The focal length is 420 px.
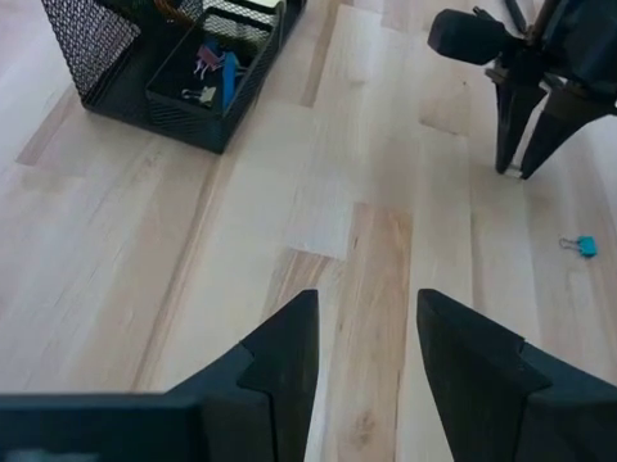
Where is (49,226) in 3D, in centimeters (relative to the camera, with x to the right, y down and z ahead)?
(-15.4, -0.3, 25.5)

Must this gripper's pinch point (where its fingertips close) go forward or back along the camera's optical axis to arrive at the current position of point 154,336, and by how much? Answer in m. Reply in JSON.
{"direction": "forward", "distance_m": 0.122}

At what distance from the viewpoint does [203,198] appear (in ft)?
0.915

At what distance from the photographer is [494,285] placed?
0.902 ft

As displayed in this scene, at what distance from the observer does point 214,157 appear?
29.7 centimetres

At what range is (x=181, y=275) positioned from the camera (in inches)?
9.85

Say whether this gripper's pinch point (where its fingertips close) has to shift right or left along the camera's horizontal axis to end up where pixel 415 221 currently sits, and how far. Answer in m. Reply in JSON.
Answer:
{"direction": "right", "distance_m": 0.060}

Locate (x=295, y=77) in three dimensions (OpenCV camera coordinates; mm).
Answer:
(-11, -129, 350)

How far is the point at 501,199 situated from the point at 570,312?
9.5 cm

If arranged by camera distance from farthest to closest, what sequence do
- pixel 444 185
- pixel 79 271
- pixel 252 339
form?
1. pixel 444 185
2. pixel 79 271
3. pixel 252 339

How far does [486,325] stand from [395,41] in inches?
14.86

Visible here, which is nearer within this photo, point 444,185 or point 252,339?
point 252,339

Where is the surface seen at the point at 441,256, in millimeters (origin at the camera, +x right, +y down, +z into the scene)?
(91, 17, 281)

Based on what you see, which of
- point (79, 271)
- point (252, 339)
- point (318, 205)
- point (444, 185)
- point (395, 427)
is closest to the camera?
point (252, 339)

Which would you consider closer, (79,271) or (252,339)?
(252,339)

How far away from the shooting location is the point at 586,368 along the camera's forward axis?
0.253m

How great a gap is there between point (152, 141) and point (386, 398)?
0.228 metres

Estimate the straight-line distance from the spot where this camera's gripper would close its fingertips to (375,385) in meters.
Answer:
0.142

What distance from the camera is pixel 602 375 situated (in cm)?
25.2

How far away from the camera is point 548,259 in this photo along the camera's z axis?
29.1 centimetres

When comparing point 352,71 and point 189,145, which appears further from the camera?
point 352,71

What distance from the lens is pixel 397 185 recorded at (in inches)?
12.10

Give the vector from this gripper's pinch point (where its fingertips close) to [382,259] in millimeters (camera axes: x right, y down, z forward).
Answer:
(33, -1, 165)

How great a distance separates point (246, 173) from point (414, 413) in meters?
0.187

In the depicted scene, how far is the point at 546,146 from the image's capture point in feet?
1.005

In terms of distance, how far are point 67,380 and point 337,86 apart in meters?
0.282

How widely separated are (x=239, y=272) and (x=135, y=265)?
6.0 cm
